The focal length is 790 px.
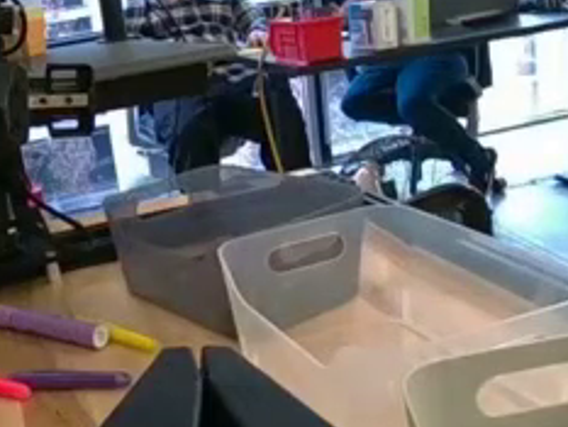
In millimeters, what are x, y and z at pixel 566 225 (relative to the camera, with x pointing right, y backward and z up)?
(1052, -3294, -51)

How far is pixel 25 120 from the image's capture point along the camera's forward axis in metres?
0.556

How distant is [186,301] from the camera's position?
608mm

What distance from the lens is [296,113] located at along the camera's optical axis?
2746mm

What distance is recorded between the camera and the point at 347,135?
3.280 metres

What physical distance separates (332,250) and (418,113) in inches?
98.23

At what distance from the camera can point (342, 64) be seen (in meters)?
2.393

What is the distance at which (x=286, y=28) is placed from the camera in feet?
7.969

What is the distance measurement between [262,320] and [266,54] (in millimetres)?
2126

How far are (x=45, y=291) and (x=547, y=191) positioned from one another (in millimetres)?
3296

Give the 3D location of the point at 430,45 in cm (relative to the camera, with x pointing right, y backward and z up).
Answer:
(40.3, -242.5, 48.2)

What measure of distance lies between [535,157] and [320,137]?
4.199 ft

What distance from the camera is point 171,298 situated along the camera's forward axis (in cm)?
62.8

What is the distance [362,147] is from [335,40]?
89.2cm

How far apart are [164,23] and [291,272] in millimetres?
2242

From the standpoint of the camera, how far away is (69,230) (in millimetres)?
781

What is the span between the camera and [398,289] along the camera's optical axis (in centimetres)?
60.3

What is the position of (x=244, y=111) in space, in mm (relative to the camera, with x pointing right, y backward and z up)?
(-141, -2699, 342)
